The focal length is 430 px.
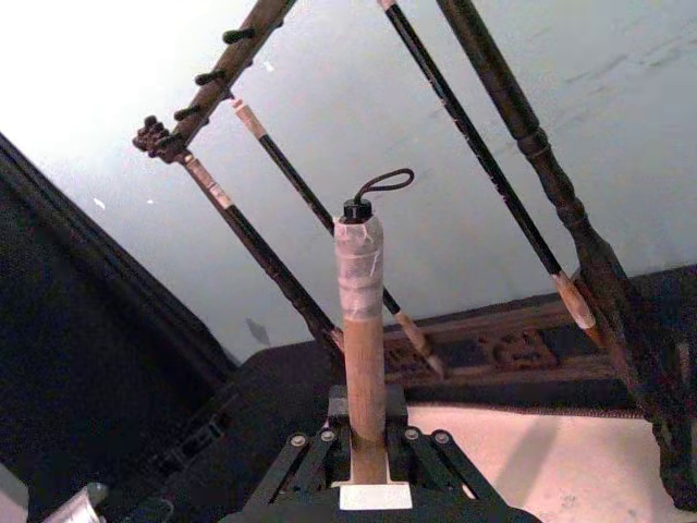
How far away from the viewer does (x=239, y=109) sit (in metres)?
0.272

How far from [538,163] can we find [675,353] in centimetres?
16.5

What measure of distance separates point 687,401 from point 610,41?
0.240 metres

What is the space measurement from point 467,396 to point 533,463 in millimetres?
101

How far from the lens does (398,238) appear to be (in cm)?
52.1

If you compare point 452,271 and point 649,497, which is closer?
point 649,497

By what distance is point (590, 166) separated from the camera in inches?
13.90

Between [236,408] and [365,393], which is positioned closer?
[365,393]

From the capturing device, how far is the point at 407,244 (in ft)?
1.705

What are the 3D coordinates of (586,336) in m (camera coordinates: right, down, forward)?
(0.155, 0.048, 0.275)

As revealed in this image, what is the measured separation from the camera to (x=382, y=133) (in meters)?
0.438

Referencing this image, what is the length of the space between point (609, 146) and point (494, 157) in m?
0.091

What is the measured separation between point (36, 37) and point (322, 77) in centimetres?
51.4

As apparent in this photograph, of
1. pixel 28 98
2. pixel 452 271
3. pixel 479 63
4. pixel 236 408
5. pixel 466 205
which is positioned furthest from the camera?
pixel 28 98

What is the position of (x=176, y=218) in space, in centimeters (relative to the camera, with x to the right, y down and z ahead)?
(-30.4, -7.8, 77.0)

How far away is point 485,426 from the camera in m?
0.356

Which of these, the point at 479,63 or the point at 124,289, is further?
the point at 124,289

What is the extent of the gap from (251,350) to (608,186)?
0.803 metres

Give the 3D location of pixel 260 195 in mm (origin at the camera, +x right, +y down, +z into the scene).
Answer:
(-120, -93, 604)

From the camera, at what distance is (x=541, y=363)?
28.5cm

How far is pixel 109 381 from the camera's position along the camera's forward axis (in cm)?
90.6

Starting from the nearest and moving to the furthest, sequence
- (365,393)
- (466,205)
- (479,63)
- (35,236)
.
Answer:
(365,393) < (479,63) < (466,205) < (35,236)

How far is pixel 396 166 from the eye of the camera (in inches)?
17.92
